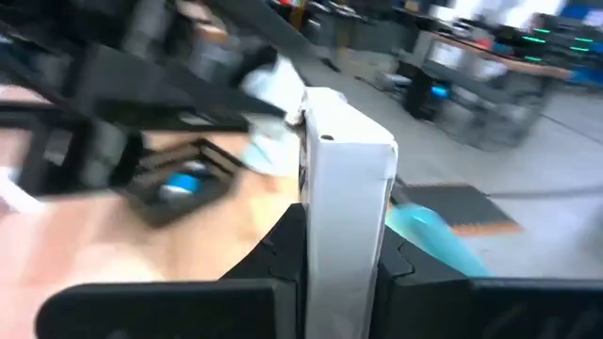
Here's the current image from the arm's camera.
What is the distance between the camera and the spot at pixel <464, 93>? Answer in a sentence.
Measured from the camera, the spot at pixel <464, 93> is 3.23 m away.
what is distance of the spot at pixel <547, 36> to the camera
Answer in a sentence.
The spot at pixel <547, 36> is at a depth of 2.66 m.
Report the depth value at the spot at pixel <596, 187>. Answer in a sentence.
In this image, the depth of the spot at pixel <596, 187> is roughly 2.58 m.
